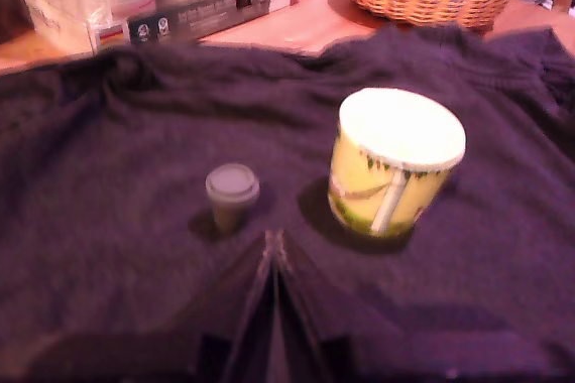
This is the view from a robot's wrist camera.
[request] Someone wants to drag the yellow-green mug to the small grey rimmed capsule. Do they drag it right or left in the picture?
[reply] Left
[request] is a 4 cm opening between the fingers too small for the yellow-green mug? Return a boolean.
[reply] True
